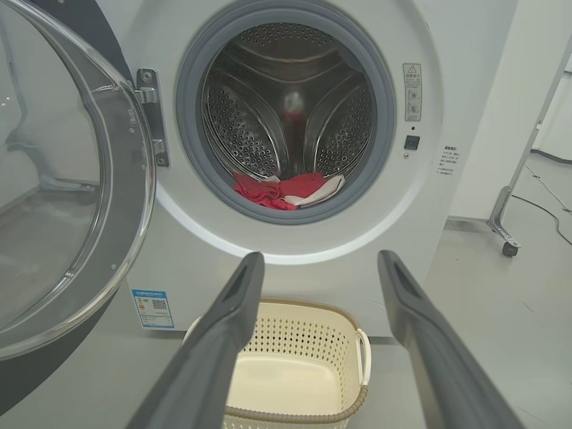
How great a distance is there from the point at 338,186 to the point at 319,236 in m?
0.10

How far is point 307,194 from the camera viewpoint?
0.51m

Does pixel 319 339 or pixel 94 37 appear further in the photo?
pixel 319 339

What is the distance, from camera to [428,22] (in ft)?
1.17

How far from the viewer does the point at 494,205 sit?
44.15 inches

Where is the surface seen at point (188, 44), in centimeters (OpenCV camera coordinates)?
(-12.7, -22.3, 40.1)

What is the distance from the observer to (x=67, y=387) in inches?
18.94

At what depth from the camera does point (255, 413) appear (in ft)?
1.17

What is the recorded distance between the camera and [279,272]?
1.800 ft

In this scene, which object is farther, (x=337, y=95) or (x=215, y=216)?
(x=337, y=95)

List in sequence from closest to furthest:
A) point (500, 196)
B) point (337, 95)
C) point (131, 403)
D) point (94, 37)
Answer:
point (94, 37) < point (131, 403) < point (337, 95) < point (500, 196)

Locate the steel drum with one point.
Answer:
[291, 89]

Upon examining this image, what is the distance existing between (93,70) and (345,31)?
28.8 cm

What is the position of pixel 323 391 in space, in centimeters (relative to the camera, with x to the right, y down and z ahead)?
(7.1, 34.0, 53.3)

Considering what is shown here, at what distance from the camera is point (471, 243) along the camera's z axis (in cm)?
111.5

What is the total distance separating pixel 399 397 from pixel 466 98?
0.59 metres

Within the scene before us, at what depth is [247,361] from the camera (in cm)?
57.7

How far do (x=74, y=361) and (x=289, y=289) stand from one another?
39.8 centimetres
